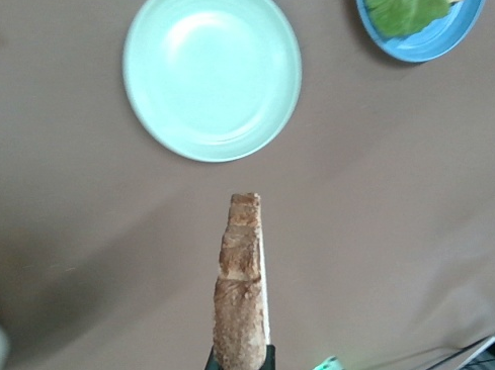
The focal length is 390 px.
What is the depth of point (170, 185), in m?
0.492
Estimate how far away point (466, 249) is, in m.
0.709
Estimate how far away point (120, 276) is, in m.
0.512
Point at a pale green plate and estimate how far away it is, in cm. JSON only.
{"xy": [212, 58], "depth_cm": 45.1}
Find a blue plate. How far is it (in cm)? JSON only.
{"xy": [441, 35], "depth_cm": 52.9}
